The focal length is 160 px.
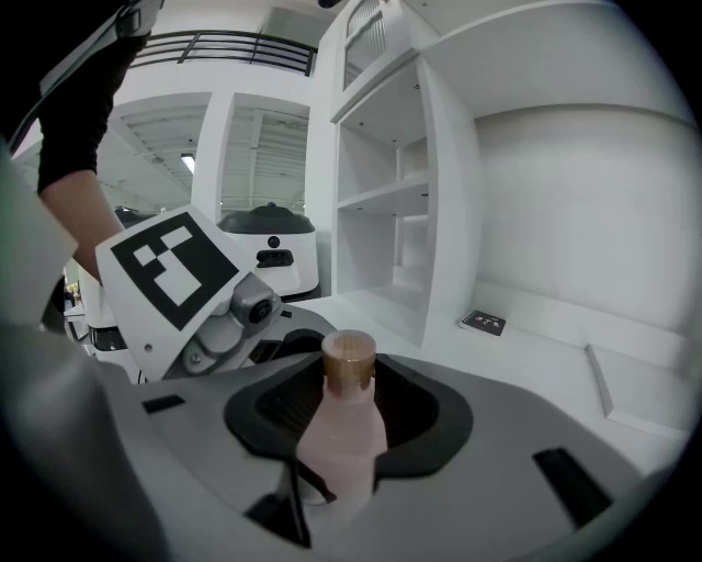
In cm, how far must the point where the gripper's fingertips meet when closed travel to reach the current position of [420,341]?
18.6

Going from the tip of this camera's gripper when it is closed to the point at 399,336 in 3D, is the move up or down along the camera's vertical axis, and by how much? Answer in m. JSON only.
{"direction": "down", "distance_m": 0.052}

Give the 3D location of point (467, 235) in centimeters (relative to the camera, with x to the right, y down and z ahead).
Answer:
(22.5, -8.1, 27.4)

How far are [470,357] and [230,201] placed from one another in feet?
18.666

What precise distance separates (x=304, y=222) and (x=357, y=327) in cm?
66.8

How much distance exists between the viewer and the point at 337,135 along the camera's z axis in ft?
1.213

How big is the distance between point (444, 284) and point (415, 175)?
0.414 metres

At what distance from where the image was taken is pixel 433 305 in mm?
233

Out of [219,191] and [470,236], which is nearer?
[470,236]

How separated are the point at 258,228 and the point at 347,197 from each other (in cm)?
45.5

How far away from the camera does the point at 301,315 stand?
0.138 metres

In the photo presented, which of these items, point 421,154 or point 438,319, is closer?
point 438,319

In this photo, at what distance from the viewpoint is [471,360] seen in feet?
0.668

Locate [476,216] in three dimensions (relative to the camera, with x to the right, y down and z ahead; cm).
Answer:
(27.1, -13.1, 29.4)

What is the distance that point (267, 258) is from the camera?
68.6cm

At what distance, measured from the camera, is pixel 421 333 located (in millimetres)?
239

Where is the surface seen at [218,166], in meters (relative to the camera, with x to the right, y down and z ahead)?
(-1.086, -0.917, 0.990)

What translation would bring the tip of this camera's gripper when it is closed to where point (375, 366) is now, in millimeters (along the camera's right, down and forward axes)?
(22, 1, -14)

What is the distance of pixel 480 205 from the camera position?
30.6cm

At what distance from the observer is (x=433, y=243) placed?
210 millimetres

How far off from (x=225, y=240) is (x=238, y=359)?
7.2 centimetres

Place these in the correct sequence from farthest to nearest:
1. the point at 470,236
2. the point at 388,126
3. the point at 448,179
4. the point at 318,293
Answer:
1. the point at 318,293
2. the point at 388,126
3. the point at 470,236
4. the point at 448,179

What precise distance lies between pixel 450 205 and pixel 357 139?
0.359 m

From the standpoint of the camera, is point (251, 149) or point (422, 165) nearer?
point (422, 165)

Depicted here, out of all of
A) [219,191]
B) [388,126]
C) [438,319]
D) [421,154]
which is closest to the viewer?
[438,319]

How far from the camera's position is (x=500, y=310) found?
305mm

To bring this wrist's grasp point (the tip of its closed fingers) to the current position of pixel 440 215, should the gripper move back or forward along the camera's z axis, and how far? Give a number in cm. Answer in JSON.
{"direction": "forward", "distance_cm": 9.7}
